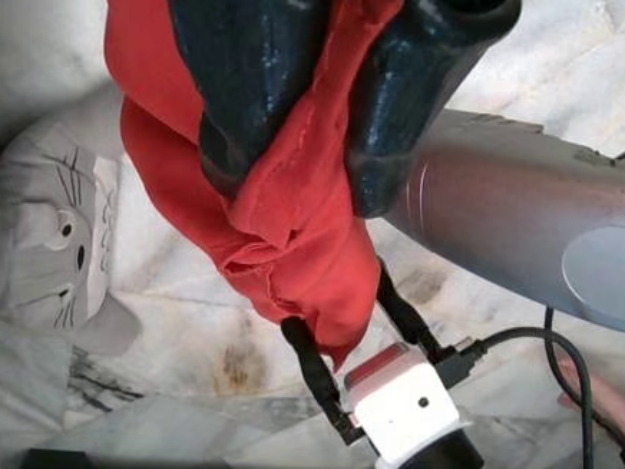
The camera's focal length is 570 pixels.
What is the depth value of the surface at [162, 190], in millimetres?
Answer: 123
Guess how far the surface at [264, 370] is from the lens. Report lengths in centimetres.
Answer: 123.9
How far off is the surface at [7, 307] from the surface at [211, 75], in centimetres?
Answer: 86.6
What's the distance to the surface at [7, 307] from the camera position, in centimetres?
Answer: 80.2
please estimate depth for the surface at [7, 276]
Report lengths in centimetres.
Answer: 76.5
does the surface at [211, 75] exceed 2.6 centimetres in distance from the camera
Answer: yes
